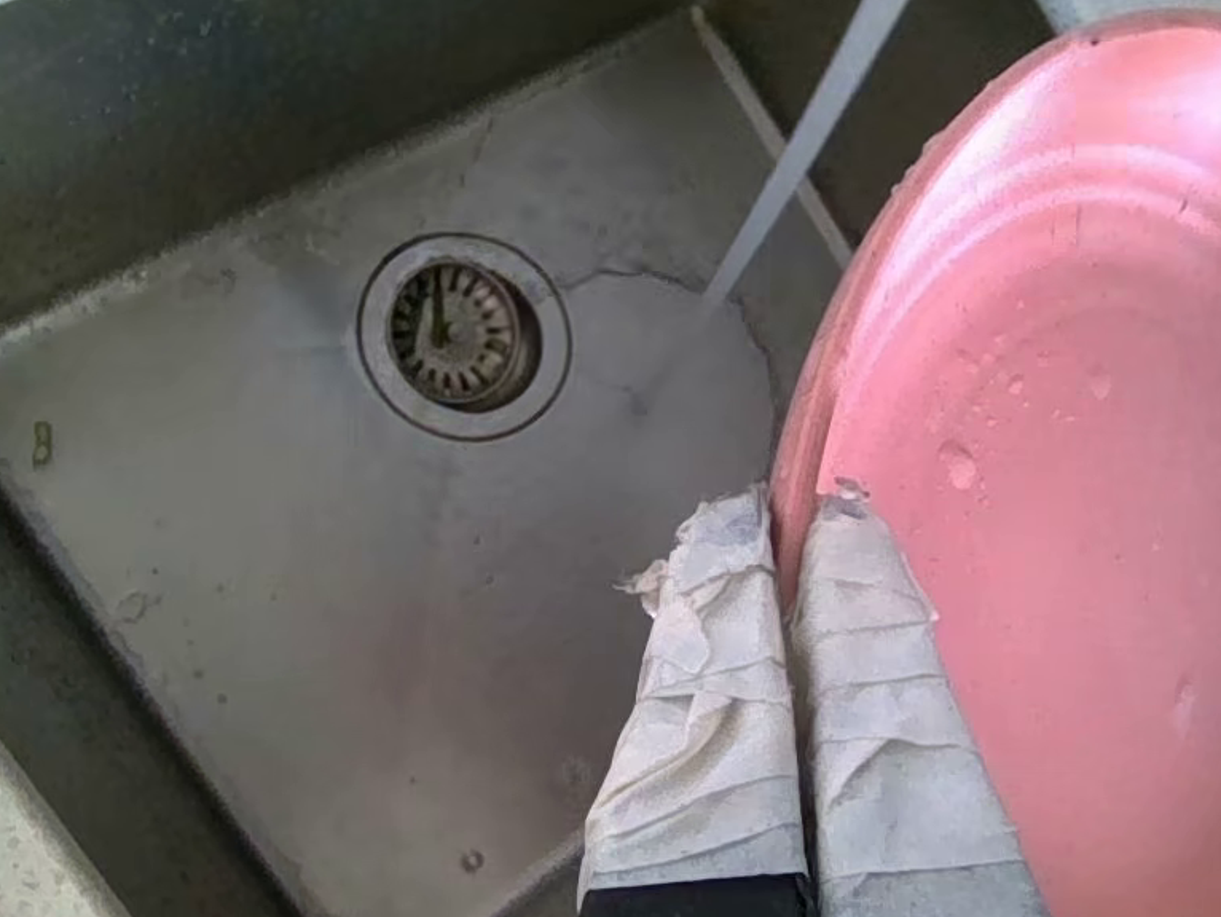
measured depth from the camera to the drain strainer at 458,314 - 585 millimeters.
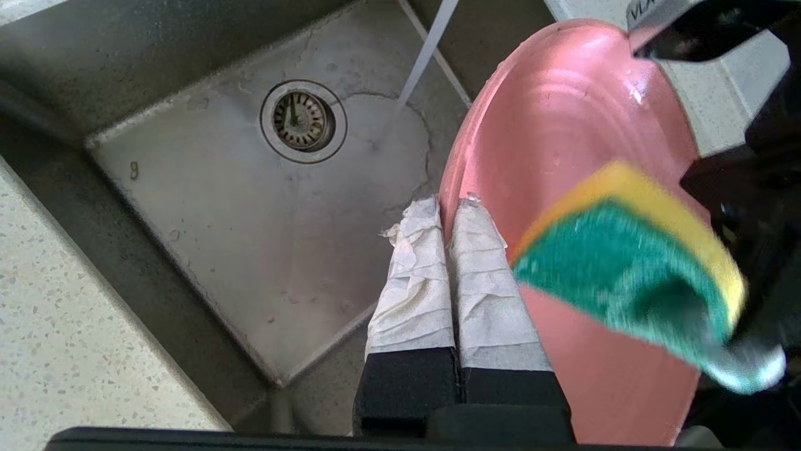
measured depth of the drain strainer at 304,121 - 571 millimeters.
